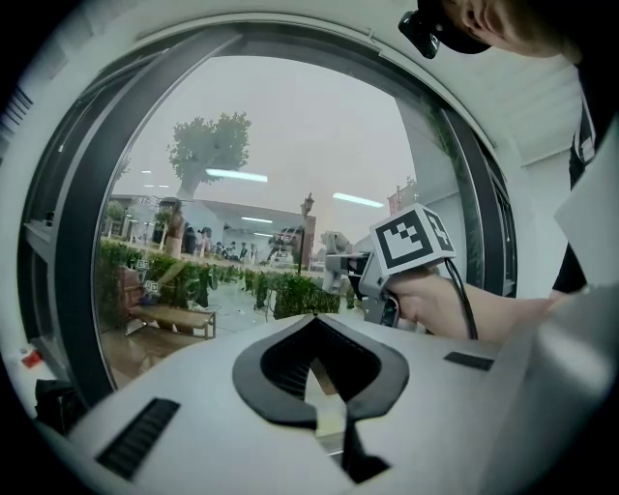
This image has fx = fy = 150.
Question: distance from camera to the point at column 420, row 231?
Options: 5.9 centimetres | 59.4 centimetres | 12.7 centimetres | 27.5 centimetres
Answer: 12.7 centimetres

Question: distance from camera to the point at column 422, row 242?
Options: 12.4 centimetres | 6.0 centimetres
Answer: 12.4 centimetres

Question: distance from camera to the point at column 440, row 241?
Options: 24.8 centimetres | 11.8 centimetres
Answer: 11.8 centimetres

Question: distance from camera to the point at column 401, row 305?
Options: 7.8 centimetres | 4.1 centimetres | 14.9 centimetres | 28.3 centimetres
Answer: 14.9 centimetres

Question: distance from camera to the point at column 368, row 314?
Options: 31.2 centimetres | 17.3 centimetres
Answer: 17.3 centimetres

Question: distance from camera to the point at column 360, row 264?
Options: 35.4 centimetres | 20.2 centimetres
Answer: 20.2 centimetres

